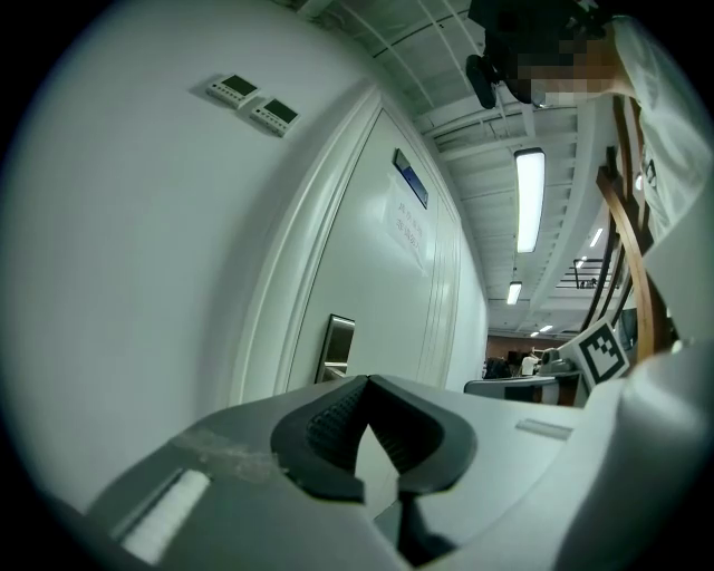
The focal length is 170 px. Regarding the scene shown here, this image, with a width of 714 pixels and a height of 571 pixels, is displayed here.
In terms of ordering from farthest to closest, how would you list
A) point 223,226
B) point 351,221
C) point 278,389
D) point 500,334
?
1. point 500,334
2. point 351,221
3. point 278,389
4. point 223,226

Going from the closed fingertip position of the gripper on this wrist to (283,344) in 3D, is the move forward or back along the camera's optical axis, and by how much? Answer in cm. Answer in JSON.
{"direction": "forward", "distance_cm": 16.1}

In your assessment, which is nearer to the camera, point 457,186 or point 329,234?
point 329,234

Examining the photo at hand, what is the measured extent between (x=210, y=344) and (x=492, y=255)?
107.67 inches

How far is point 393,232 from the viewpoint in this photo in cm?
53.0

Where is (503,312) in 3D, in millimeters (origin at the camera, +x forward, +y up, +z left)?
(3543, -653, -3688)

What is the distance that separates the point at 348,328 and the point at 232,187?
353 millimetres

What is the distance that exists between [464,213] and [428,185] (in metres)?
0.989

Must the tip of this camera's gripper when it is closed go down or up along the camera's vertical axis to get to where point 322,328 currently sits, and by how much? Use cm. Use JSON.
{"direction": "down", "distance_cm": 3.2}

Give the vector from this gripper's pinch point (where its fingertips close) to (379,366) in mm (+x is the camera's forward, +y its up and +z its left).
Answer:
(366, -183, -52)

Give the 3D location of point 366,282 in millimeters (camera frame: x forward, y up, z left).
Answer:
(438, 12, -17)

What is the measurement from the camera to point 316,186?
0.303m

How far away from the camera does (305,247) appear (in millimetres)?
299

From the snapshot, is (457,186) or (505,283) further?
(505,283)

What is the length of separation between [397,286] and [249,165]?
49.4 centimetres

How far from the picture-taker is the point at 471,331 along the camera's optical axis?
1.600 metres

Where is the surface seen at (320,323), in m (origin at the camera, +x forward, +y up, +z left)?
(0.336, -0.075, 0.080)

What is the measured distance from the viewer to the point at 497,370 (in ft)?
6.778

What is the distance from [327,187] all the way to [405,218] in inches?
13.98

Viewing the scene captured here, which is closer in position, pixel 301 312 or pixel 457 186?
pixel 301 312

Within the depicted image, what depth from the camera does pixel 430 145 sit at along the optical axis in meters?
0.881

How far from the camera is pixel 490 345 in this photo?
4172 millimetres

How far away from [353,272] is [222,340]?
0.297 metres

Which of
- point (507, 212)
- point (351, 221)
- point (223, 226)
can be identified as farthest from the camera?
point (507, 212)

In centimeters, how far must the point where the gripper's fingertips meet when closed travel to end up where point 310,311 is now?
23.5

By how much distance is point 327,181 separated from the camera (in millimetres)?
327

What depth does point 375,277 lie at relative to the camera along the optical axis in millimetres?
463
